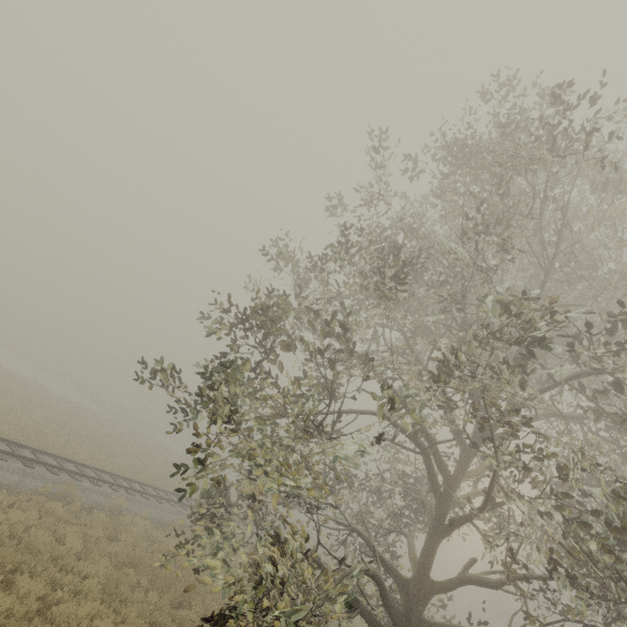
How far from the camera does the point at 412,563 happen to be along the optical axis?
8727mm

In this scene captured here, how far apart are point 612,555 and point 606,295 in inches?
306

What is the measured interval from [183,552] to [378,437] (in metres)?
6.05

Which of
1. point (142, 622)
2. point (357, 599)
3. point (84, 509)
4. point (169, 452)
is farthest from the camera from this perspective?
point (169, 452)

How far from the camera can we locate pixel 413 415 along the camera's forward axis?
5054mm

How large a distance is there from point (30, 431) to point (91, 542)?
1140 cm

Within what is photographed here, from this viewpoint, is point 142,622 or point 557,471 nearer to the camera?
point 557,471

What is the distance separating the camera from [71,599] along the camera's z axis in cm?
822

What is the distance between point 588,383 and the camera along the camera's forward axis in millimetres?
11055

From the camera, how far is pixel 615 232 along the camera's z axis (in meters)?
6.67

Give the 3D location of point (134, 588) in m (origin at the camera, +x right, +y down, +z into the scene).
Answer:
(-5.49, 8.53, 10.48)

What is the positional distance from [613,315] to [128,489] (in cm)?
2084

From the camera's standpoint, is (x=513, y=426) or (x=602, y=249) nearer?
(x=513, y=426)

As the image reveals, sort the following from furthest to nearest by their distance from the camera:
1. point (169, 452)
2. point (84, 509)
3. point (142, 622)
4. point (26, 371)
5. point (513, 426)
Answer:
point (26, 371)
point (169, 452)
point (84, 509)
point (142, 622)
point (513, 426)

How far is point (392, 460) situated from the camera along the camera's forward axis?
493 inches

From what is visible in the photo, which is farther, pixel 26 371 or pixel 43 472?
pixel 26 371

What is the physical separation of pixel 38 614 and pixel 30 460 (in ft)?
26.4

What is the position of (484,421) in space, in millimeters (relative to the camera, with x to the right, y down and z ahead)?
(2829, 1793, 5475)

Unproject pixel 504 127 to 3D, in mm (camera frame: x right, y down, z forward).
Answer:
(4118, -3982, 7374)

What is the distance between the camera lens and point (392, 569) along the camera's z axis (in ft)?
28.2
